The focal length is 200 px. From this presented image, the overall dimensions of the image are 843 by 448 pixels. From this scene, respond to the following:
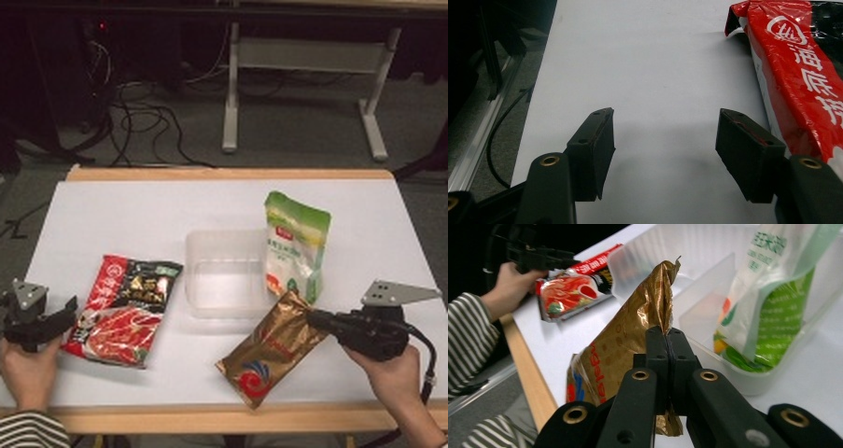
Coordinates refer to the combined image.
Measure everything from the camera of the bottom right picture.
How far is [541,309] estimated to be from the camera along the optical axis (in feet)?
1.11

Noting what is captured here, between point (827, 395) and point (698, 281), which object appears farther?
point (698, 281)

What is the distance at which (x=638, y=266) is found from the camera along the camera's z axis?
306mm

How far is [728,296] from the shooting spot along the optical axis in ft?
0.68

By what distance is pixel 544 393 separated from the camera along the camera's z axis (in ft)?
0.86

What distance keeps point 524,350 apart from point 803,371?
1.254 ft

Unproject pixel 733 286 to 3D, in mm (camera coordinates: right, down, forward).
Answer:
(89, -49, 204)

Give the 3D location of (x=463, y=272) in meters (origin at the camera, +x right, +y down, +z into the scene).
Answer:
(-0.830, -0.291, 0.920)

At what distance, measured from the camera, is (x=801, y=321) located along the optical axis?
0.15m

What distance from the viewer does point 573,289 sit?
361 millimetres

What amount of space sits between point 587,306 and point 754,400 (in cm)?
27.8

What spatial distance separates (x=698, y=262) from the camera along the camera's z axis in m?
0.31

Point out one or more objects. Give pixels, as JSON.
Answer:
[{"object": "gold pouch", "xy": [626, 350]}]

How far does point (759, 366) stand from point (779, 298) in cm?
5.0

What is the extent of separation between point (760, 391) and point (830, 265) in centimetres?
13.0

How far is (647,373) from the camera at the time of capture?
72 millimetres

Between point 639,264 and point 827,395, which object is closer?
point 827,395

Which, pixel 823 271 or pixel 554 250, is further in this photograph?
pixel 554 250
